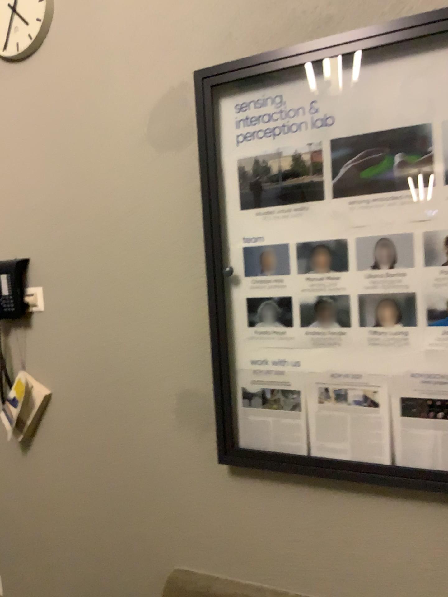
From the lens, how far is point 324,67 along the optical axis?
1286 mm

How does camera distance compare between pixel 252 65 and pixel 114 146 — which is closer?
pixel 252 65

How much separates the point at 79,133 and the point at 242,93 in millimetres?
603

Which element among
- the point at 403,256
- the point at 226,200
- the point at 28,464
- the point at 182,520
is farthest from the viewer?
the point at 28,464

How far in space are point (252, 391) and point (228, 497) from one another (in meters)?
0.35

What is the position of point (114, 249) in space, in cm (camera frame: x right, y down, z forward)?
(-36, -14, 164)

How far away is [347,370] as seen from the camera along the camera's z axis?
1324 millimetres

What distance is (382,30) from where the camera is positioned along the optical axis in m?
1.22

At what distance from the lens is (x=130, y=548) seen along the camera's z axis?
170cm

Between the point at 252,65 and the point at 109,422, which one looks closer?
the point at 252,65

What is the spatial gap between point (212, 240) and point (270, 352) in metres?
0.37

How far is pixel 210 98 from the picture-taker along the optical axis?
4.70 feet

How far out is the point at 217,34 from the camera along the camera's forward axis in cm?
143

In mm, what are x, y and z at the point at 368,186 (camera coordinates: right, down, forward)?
(367, -266, 1262)

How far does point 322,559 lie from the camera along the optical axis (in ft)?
4.59

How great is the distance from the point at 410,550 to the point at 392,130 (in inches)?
42.0

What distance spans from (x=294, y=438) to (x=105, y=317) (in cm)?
73

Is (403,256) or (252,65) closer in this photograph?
(403,256)

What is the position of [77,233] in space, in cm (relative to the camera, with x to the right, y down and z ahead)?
(-50, -20, 171)

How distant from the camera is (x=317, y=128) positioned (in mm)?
1309

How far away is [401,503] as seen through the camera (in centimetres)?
129

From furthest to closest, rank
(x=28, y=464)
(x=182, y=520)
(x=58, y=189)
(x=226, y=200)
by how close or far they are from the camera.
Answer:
1. (x=28, y=464)
2. (x=58, y=189)
3. (x=182, y=520)
4. (x=226, y=200)

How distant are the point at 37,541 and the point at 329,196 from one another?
166 cm
